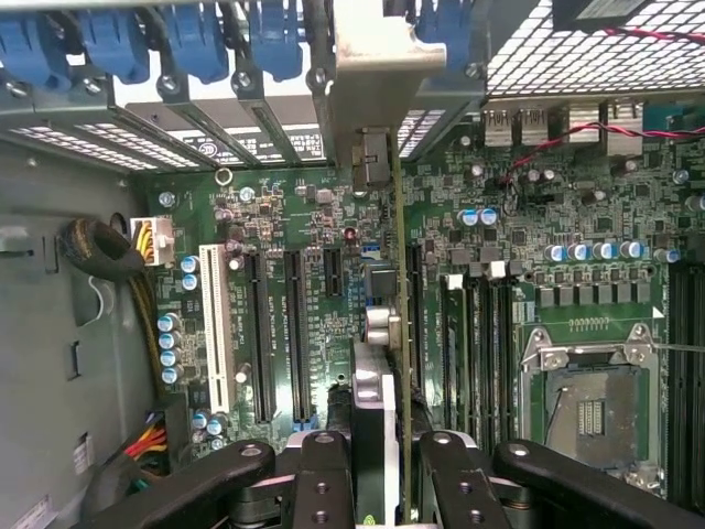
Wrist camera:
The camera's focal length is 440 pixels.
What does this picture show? A robot gripper holds a circuit card edge-on over a green motherboard inside an open computer case.
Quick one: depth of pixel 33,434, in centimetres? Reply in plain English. Somewhere near 14.9 centimetres.
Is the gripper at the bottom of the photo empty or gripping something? Gripping something
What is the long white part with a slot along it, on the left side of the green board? It is an expansion slot for plugging in a card.
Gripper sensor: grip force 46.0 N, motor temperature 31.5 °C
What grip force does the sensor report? 46.0 N
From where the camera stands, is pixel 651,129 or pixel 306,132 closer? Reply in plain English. Pixel 306,132, by the look of it.
